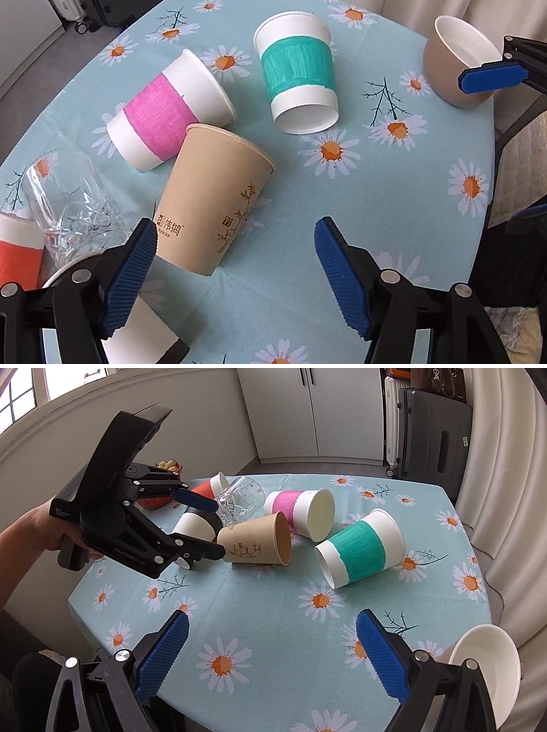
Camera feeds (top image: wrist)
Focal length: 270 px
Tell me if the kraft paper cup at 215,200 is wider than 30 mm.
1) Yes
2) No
1
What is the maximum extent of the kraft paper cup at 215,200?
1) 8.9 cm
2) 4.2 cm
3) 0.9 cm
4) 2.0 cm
1
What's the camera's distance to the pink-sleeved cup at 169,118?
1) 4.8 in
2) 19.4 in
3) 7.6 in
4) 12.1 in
3
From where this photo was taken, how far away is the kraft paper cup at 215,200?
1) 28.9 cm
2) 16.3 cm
2
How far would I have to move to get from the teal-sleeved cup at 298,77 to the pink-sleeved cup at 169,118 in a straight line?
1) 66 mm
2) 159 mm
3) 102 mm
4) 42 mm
3
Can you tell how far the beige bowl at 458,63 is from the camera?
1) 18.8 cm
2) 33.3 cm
1
